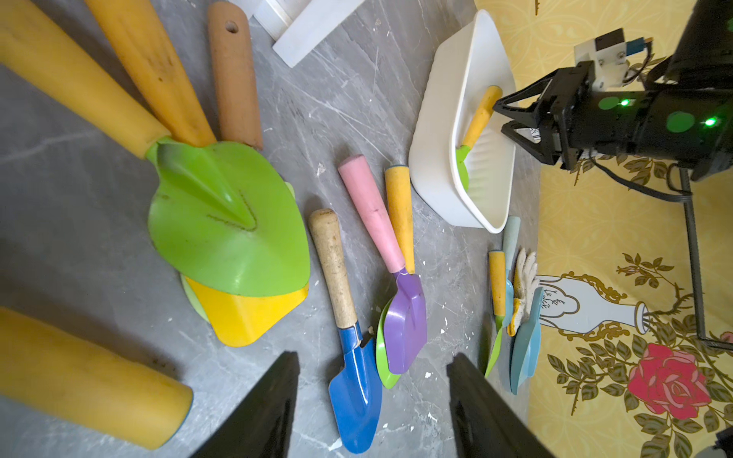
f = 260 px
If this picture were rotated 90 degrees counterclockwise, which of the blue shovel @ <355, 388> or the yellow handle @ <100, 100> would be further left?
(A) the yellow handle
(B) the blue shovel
A
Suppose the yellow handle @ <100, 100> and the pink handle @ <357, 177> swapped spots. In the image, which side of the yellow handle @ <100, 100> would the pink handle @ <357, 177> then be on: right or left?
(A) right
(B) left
B
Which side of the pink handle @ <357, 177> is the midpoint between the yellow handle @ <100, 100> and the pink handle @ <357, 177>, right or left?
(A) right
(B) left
B
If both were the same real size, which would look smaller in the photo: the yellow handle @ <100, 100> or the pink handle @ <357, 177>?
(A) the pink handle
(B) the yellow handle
A
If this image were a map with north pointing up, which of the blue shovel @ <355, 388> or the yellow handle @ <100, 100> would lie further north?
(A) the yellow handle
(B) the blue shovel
A
